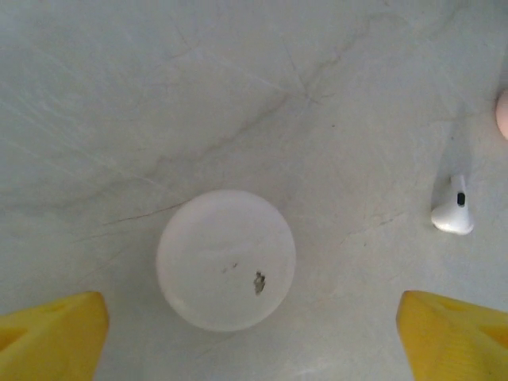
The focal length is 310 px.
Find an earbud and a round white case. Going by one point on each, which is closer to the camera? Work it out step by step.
Earbud: at (453, 214), depth ≈ 14.8 cm
Round white case: at (227, 260), depth ≈ 10.4 cm
Comparison: 10.4 < 14.8
Closer: round white case
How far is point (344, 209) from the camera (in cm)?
14.3
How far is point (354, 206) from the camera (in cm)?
14.5
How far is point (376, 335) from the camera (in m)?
0.147
